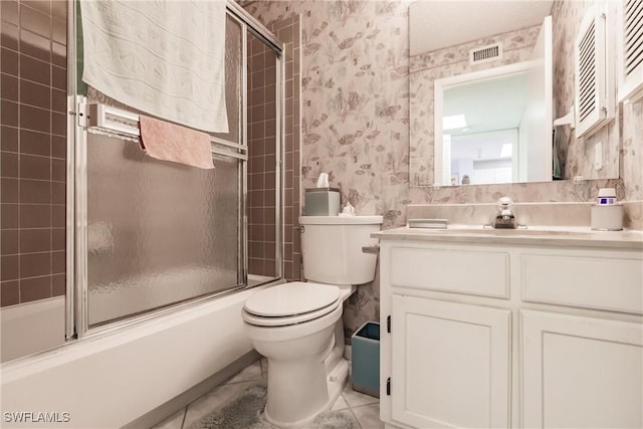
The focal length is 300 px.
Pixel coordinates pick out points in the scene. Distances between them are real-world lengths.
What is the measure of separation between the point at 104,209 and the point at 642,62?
179 cm

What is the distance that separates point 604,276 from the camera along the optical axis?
2.52 ft

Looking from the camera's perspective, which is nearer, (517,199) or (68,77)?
(68,77)

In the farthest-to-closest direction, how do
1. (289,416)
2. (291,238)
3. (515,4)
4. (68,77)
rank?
(291,238), (515,4), (289,416), (68,77)

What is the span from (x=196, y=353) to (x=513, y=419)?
3.71 feet

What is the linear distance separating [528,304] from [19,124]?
2247 mm

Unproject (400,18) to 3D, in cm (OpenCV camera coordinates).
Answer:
(42, -105, 162)

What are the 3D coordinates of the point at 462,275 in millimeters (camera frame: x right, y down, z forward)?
(437, 190, 937)

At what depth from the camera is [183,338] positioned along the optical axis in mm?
1194

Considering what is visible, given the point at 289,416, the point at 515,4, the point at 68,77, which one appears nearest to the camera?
the point at 68,77

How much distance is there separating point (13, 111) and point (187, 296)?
4.04 ft

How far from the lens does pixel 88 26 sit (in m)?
1.00

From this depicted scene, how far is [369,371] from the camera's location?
53.8 inches

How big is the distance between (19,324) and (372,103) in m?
1.98

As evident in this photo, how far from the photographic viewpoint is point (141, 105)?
3.82 ft

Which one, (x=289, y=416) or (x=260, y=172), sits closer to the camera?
(x=289, y=416)

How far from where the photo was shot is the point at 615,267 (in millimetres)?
760

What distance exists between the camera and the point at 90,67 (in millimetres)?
1003

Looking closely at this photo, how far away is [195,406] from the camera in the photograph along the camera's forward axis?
1.27m

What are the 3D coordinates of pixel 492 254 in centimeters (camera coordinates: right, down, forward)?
(51, 12, 90)

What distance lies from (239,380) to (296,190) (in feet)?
3.57

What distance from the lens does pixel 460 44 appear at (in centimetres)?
147

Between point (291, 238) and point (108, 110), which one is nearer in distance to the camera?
point (108, 110)
